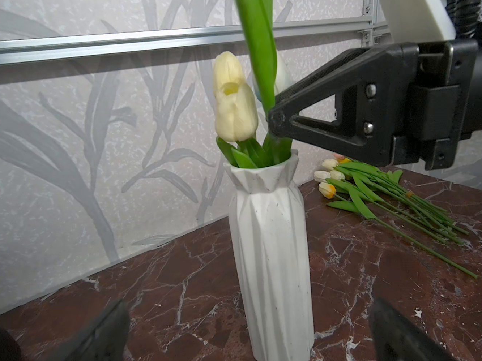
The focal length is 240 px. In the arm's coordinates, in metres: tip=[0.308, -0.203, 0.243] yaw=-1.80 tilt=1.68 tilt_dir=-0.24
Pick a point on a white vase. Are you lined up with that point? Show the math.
White vase: at (267, 210)
Spot straight below the gripper: below the image
Error right in the image ≈ 0.016 m
Error up in the image ≈ 0.118 m
Image right, in the arm's axes = (cos(yaw), sin(yaw)) = (cos(-1.80), sin(-1.80)) = (-0.227, -0.974)
Image up, in the arm's axes = (-sin(yaw), cos(yaw)) = (0.974, -0.227)
Move = error right * image right + error up * image up = 0.016 * (-0.227, -0.974) + 0.118 * (0.974, -0.227) = (0.111, -0.042) m
New position = tip + move = (0.308, -0.203) + (0.111, -0.042) = (0.419, -0.245) m
Distance to move = sqrt(0.111^2 + (-0.042)^2) = 0.119 m
Lined up (within 0.02 m)? 0.119 >= 0.02, so no
